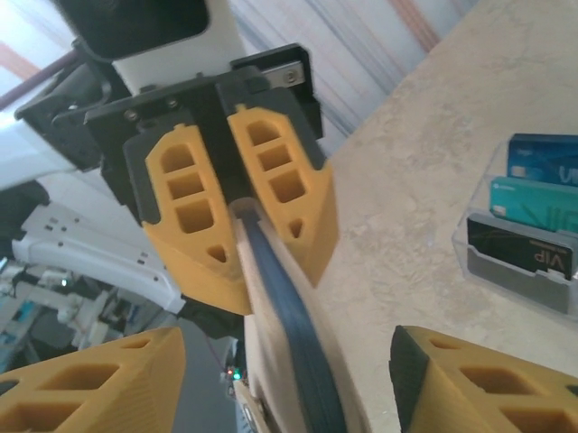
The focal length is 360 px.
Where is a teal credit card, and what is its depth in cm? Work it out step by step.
Position in the image: (540, 205)
Edges: (531, 225), (538, 181)
Size in pixels = √((538 − 531)² + (225 − 181)²) = 45 px
Physical size ≈ 3.5 cm
Distance from the camera = focal length × physical size ÷ size in pixels = 360 × 3.5 ÷ 45 = 28.0 cm
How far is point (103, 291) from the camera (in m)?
1.33
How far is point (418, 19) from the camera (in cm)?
66.0
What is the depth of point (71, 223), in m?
0.41
